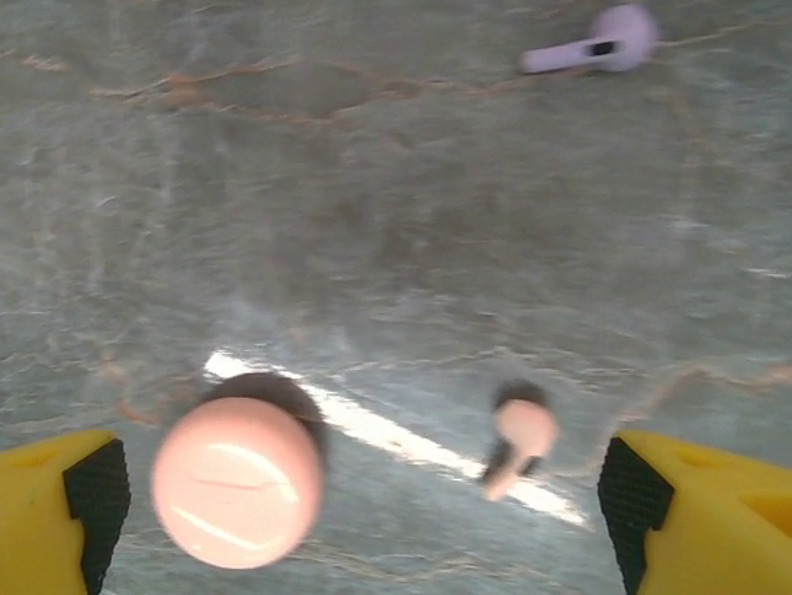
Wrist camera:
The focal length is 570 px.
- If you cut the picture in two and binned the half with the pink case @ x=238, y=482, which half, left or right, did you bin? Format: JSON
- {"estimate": "left"}
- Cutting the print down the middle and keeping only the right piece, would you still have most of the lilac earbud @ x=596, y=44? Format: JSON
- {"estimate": "yes"}
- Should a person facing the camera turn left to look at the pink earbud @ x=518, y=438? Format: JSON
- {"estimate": "yes"}
